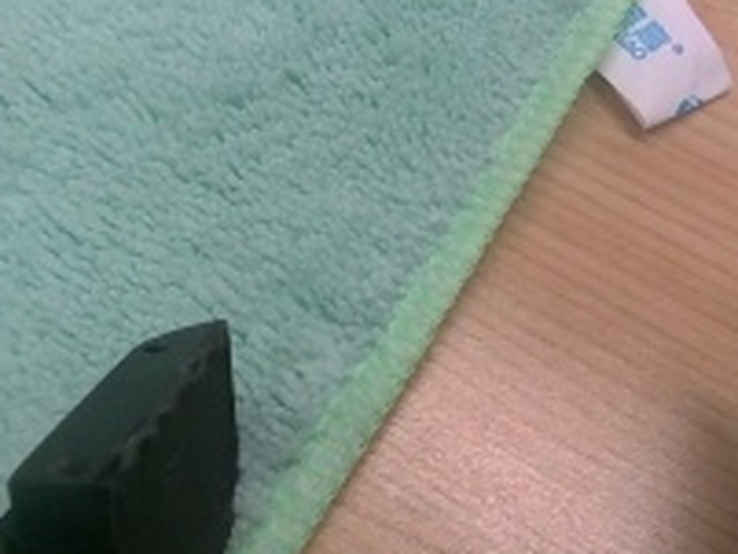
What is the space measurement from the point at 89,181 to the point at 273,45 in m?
0.034

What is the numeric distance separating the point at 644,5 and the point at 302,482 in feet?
0.323

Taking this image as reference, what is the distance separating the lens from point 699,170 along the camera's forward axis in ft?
0.411

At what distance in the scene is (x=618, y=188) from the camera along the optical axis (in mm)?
124

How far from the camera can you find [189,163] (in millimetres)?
112

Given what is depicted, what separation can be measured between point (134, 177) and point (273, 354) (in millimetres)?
32

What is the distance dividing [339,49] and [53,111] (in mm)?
42

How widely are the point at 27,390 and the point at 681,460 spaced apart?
0.084 meters

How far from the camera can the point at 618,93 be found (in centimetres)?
13.1

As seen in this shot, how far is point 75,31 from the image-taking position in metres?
0.127

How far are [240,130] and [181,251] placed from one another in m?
0.021

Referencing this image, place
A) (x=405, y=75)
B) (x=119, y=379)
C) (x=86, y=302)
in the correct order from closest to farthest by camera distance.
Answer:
(x=119, y=379) < (x=86, y=302) < (x=405, y=75)

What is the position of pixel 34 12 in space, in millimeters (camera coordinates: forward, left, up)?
(130, 51, 40)

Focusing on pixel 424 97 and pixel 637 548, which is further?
pixel 424 97

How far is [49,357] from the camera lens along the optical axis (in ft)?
0.324

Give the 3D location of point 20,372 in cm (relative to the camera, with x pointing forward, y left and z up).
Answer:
(9.8, 4.1, -1.2)

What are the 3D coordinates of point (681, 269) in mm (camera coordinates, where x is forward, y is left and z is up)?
(117, -47, 1)

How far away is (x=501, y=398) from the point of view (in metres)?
0.109

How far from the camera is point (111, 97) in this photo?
119mm

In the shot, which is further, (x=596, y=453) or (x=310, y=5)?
(x=310, y=5)

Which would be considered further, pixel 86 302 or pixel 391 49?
pixel 391 49

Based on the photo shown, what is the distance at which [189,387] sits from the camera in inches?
3.08

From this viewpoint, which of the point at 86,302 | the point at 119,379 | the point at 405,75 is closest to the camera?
the point at 119,379
